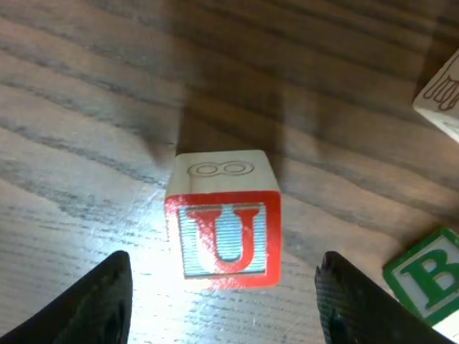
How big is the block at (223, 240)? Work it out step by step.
Physical size: about 4.0 cm
Opposite edges: (220, 153), (226, 289)
Apparent size = sqrt((226 - 220)^2 + (289 - 153)^2) = 136 px
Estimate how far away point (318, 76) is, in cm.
11.2
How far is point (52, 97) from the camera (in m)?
0.112
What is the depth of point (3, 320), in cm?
13.9
